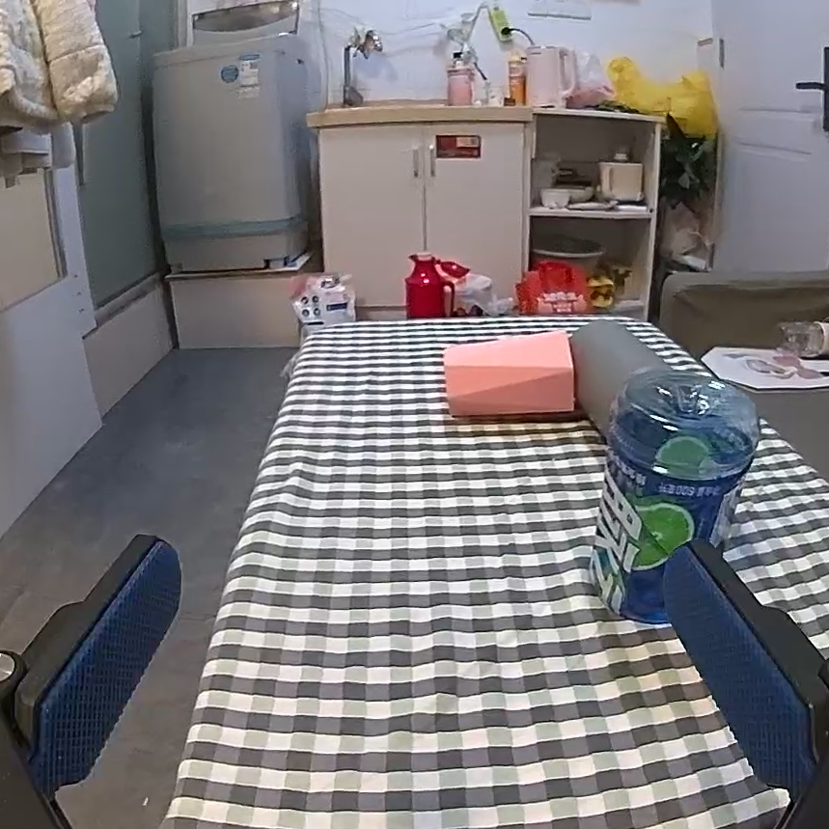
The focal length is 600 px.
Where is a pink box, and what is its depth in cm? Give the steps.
Pixel: (514, 373)
Edge pixels: (445, 381), (573, 371)
Apparent span = √((573 − 445)² + (381 − 371)²) = 128 px
True span ≈ 9.7 cm
Depth = focal length × true span / apparent span = 600 × 9.7 / 128 = 45.5 cm
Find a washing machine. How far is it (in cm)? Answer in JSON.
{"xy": [230, 98], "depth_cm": 173.0}
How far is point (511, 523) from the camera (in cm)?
34.2
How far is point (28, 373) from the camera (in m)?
1.19
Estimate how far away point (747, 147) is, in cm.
180.7
